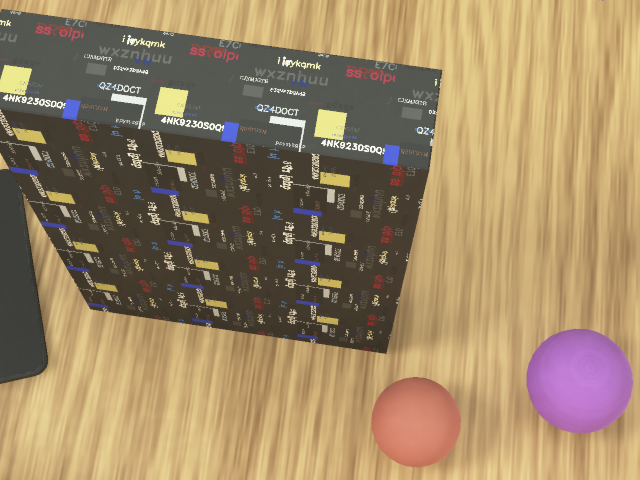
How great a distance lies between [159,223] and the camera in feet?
1.990

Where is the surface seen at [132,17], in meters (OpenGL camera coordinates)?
(-0.143, 0.169, -0.866)

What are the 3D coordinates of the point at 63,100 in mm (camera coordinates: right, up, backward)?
(-114, 62, -506)

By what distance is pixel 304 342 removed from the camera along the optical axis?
0.773m

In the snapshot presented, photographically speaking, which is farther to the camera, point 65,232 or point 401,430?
point 401,430

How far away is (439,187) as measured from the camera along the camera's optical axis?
816mm

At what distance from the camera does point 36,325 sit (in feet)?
2.517

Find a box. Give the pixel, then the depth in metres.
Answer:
(219,174), 0.535 metres

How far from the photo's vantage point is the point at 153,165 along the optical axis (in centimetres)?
53.7

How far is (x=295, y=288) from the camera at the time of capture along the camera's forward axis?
0.672 meters

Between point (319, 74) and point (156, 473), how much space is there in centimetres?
33.8

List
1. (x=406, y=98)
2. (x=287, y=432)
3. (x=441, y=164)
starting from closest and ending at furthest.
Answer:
(x=406, y=98)
(x=287, y=432)
(x=441, y=164)

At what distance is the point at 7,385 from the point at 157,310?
113mm

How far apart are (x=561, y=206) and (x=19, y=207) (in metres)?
0.383

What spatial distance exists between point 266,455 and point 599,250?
27.3cm

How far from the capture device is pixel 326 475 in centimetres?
74.1

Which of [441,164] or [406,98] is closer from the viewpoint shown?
[406,98]

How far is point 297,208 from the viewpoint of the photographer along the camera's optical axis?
55.9 centimetres
